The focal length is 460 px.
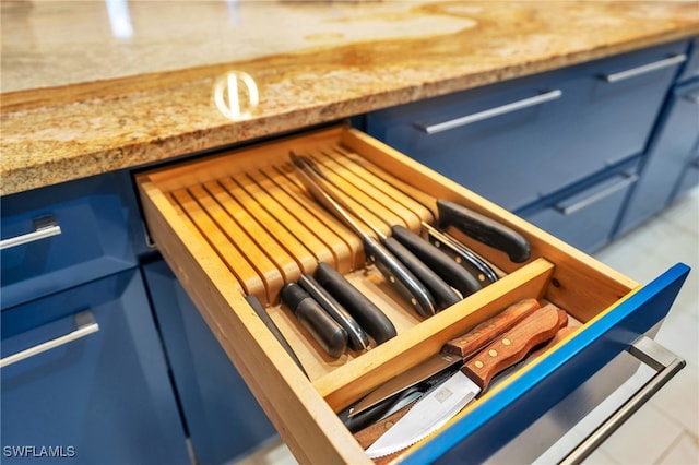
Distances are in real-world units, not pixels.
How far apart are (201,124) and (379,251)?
0.98 feet

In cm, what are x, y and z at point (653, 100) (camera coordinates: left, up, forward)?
(-84, 36, 127)

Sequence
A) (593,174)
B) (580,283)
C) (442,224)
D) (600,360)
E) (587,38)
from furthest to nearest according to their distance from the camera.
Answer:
(593,174) > (587,38) > (442,224) > (580,283) > (600,360)

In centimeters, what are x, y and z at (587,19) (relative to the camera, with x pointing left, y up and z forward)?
(-64, 58, 125)

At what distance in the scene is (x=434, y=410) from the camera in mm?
375

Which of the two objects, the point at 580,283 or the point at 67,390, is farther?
the point at 67,390

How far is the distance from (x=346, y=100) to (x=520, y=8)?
1.03m

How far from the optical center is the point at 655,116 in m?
1.33

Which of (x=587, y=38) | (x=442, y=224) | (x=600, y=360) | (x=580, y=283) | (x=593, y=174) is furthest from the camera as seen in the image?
(x=593, y=174)

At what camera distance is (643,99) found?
123 centimetres

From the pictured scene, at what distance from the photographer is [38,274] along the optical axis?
0.59 meters

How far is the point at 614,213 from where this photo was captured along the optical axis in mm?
1429

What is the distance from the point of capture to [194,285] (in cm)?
52

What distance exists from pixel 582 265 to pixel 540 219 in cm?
79

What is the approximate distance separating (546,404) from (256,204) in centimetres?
43

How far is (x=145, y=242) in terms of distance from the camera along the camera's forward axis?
0.65 m

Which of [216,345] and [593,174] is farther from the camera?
[593,174]

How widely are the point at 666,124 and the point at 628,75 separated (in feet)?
1.20

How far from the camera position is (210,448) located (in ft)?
2.95

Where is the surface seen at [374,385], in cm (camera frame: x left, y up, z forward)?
(-2, -14, 42)

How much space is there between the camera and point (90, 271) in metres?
0.63

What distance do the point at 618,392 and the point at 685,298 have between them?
0.48m

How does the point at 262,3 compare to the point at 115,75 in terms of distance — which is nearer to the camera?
the point at 115,75
